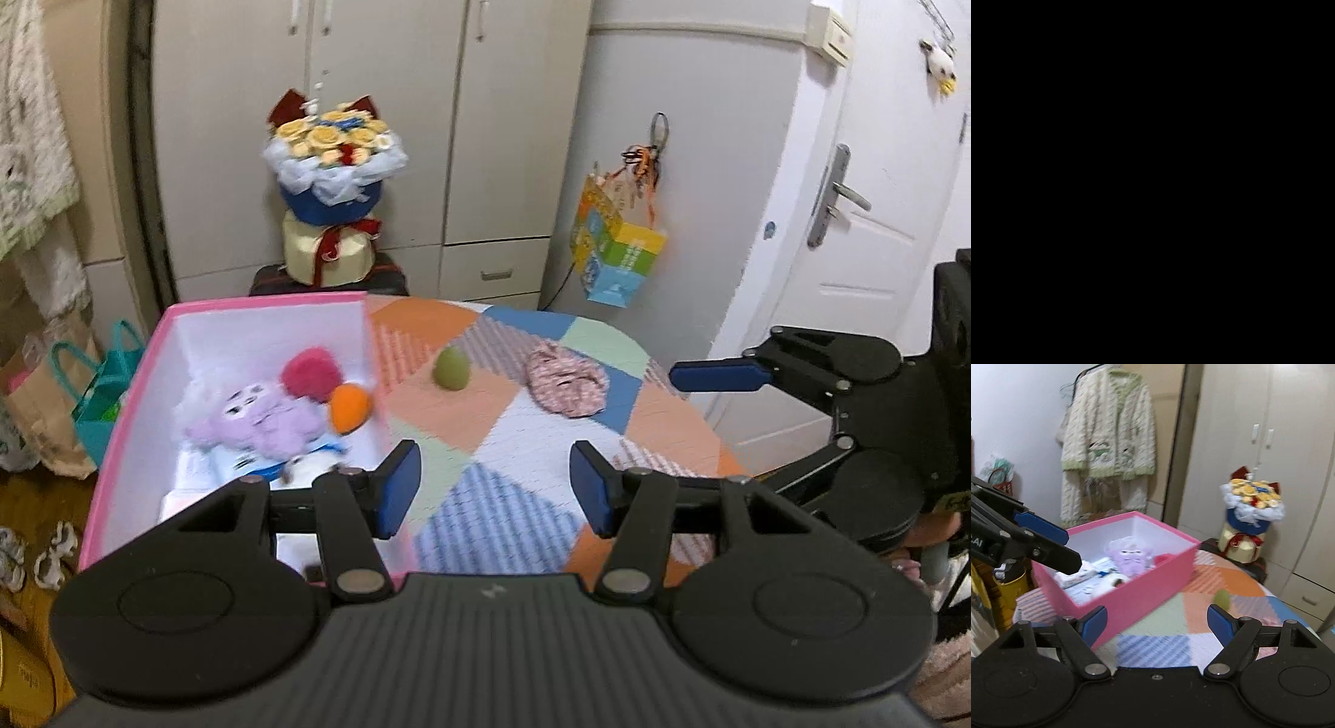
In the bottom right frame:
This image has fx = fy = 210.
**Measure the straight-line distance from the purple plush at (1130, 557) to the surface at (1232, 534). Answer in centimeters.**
55.7

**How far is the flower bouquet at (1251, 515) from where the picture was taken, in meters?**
0.694

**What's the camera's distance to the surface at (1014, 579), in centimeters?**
100.9

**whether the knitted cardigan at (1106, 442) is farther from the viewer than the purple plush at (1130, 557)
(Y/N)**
Y

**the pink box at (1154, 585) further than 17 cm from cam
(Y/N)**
Y

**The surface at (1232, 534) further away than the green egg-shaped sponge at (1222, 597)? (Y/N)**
Y

